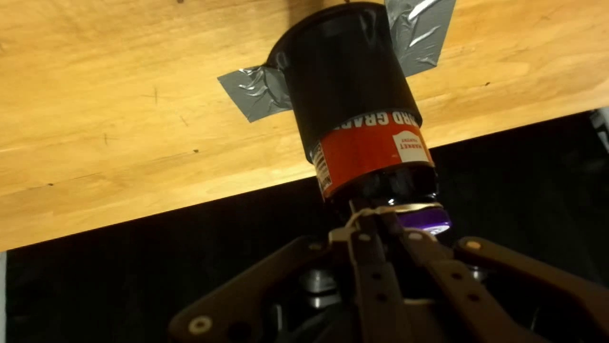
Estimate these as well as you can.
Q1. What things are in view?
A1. A wooden surface, silver tape, a black cylindrical holder, a dark jar with a label and a purple lid, and a gripper are in view.

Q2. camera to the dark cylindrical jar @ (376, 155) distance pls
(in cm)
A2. 19.2 cm

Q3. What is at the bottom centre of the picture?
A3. It is a dark robotic gripper with jointed fingers.

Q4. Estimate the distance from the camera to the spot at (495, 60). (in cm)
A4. 31.2 cm

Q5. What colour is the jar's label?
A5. Mostly red-orange

